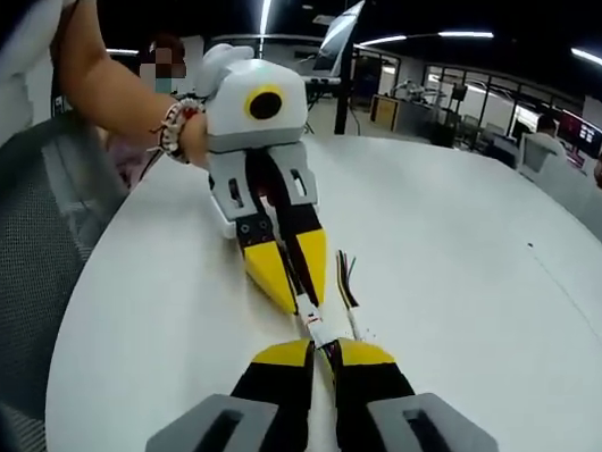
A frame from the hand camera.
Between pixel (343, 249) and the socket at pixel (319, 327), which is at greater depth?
The more distant is pixel (343, 249).
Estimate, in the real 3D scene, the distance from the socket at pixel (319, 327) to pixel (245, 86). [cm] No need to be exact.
Roughly 16 cm in a straight line.
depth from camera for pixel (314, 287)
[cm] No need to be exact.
Approximately 15 cm.
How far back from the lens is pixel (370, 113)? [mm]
Around 5178 mm.
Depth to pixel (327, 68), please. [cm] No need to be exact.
Roughly 54 cm from the viewpoint.
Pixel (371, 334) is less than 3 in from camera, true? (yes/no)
No
